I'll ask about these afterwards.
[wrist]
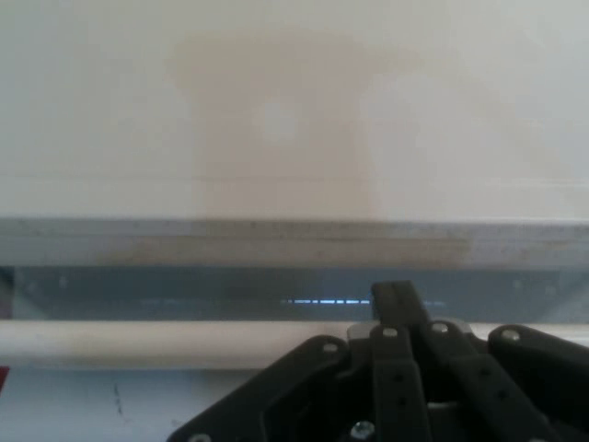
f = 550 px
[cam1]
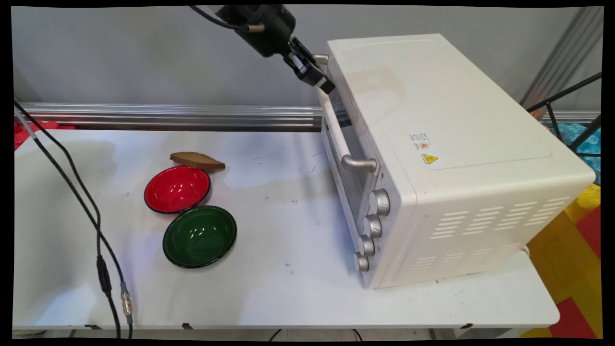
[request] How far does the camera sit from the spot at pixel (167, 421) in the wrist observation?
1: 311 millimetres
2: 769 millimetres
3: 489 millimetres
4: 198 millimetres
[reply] 3
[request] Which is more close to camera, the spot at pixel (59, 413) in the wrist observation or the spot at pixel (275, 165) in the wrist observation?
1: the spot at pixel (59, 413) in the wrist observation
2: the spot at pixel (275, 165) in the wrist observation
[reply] 2
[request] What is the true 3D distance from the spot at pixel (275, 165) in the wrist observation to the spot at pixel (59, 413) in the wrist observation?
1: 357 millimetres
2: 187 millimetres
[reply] 1
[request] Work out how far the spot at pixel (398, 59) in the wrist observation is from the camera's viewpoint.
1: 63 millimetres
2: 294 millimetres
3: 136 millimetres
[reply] 2
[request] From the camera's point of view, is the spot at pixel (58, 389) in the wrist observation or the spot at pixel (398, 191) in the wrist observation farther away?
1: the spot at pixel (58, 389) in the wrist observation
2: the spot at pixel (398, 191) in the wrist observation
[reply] 1
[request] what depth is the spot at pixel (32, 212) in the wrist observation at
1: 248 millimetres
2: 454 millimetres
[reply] 1
